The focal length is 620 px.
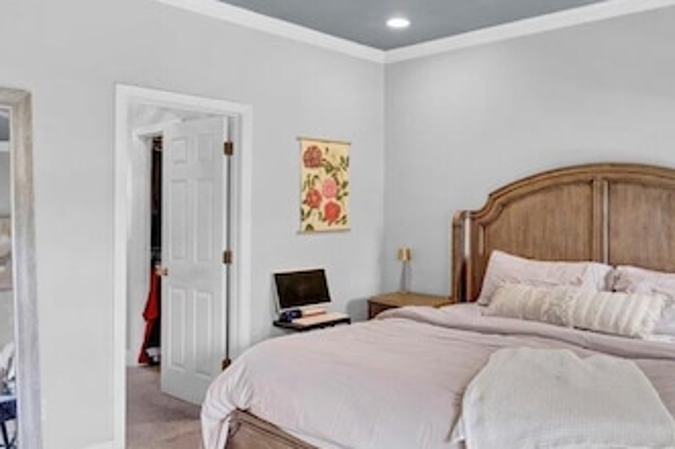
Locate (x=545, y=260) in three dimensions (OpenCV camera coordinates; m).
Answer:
(1.39, 0.24, 4.03)

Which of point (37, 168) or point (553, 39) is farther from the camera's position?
point (553, 39)

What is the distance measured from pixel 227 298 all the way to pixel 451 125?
82.8 inches

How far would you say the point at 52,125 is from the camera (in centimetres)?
334

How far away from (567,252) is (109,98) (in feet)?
9.62

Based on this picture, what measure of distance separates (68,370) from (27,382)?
0.80 feet

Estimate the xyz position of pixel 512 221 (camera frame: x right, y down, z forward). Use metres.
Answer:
(1.23, -0.02, 4.22)

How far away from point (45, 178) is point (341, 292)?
2332mm

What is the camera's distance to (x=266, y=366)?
275 centimetres

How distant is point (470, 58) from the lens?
456 centimetres

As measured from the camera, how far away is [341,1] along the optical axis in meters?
3.83

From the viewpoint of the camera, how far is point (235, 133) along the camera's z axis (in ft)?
14.0

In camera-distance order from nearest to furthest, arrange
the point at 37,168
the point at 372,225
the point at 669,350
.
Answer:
1. the point at 669,350
2. the point at 37,168
3. the point at 372,225

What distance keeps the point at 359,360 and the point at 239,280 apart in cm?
189

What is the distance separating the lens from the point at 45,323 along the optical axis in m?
3.37

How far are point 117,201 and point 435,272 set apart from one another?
2.42 metres

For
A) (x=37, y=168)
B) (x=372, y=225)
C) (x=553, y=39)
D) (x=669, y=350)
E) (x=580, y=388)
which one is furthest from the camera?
(x=372, y=225)

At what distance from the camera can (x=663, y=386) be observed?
220cm

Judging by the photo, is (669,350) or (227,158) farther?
(227,158)

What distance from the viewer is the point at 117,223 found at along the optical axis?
3607 mm

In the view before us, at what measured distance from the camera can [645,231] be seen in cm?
357

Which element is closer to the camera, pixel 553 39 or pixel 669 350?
pixel 669 350

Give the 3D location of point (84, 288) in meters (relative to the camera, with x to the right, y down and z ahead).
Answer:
(-1.37, 0.35, 3.51)
